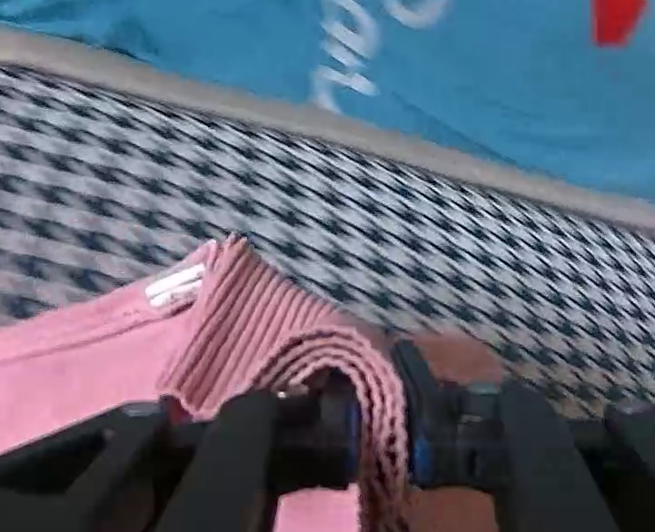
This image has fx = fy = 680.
lens-to-spot at [0, 51] distance: 359 millimetres
lens-to-spot at [575, 69] distance: 464 millimetres
lens-to-spot at [83, 107] distance: 363 millimetres
lens-to-spot at [577, 347] distance: 392 millimetres
lens-to-spot at [540, 139] distance: 487 millimetres
